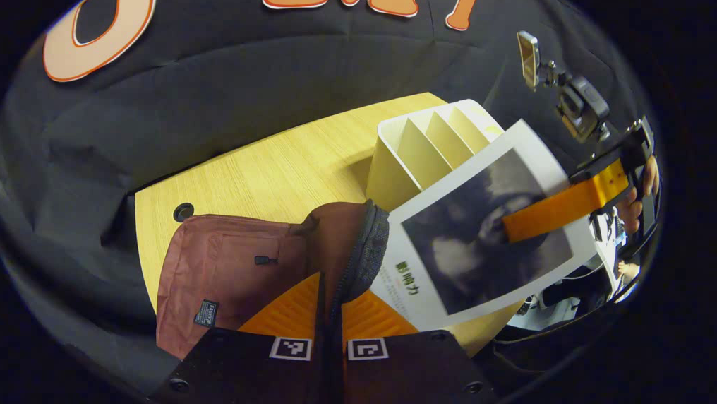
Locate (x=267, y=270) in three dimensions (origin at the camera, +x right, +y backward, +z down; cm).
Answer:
(-13.2, -30.1, 11.8)

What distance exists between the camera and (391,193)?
0.398 metres

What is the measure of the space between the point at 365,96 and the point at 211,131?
0.446 m

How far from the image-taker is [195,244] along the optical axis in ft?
0.891

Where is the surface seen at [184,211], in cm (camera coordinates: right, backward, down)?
(-38.7, -39.5, 3.3)

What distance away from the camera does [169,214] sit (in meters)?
0.382

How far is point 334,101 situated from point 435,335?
60.7 centimetres

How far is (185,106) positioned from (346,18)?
0.369 m

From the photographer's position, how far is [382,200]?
43.5 centimetres

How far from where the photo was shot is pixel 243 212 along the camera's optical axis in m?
0.421

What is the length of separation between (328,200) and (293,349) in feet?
1.355

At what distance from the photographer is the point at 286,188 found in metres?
0.470

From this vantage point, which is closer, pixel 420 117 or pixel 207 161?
pixel 420 117

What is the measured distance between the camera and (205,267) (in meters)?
0.265

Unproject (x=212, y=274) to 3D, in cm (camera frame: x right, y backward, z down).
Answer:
(-21.0, -26.5, 12.8)

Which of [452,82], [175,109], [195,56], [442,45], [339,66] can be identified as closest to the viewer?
[195,56]

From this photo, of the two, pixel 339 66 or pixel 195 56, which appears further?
pixel 339 66

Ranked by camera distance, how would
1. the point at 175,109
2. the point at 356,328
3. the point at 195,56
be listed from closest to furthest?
the point at 356,328
the point at 195,56
the point at 175,109

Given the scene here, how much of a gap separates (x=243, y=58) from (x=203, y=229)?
0.339 meters

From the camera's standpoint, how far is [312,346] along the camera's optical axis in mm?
68

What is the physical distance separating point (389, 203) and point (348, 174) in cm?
15.0

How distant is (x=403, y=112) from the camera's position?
68.6 centimetres

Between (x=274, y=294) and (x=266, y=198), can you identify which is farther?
(x=266, y=198)
